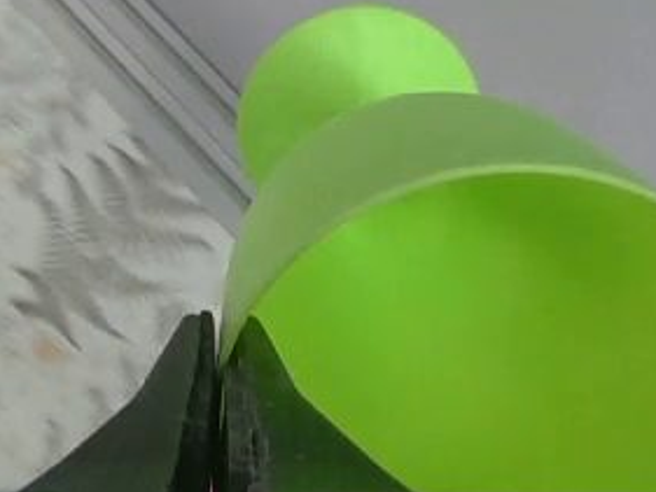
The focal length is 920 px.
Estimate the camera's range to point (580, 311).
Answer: Roughly 0.175 metres
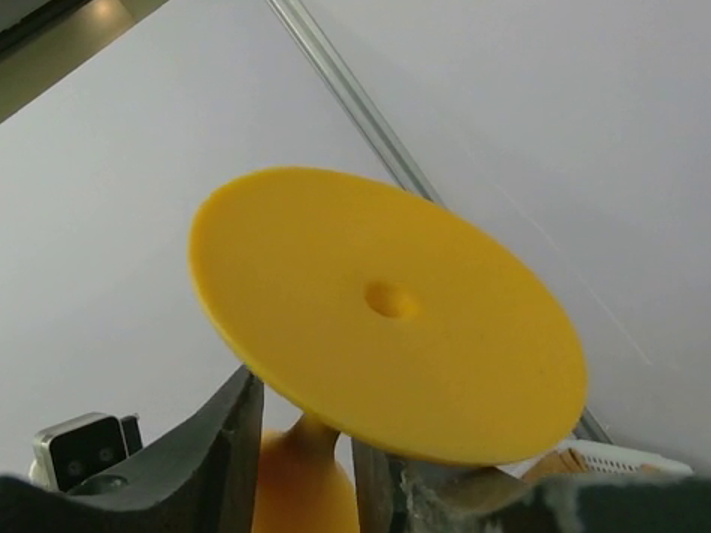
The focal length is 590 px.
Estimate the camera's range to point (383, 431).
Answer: Roughly 0.082 metres
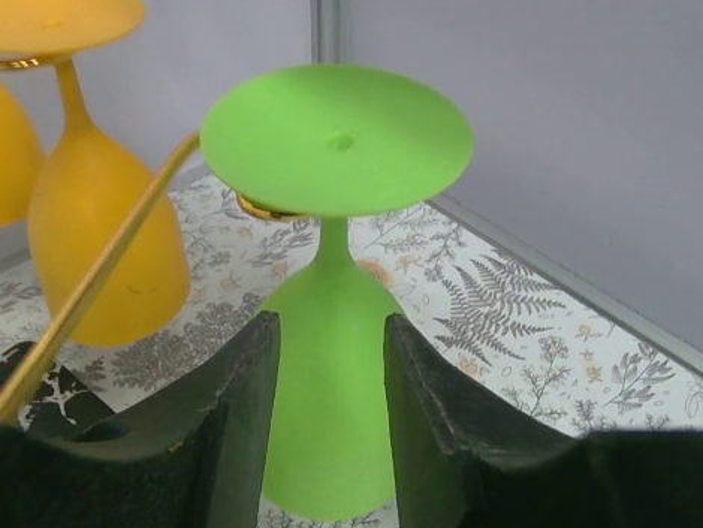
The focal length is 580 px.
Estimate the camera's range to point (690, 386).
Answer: Roughly 0.447 metres
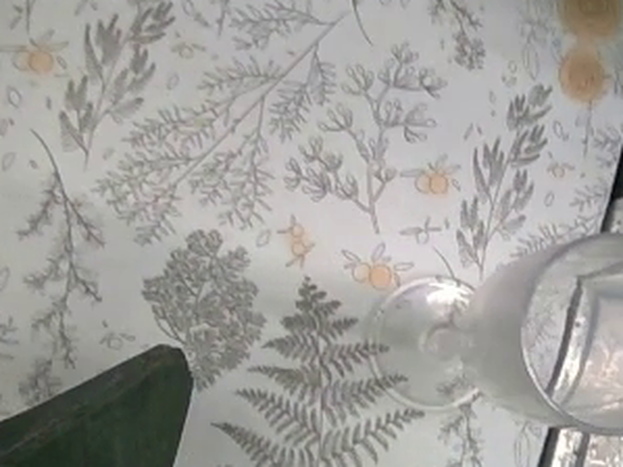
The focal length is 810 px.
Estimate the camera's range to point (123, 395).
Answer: Roughly 0.125 metres
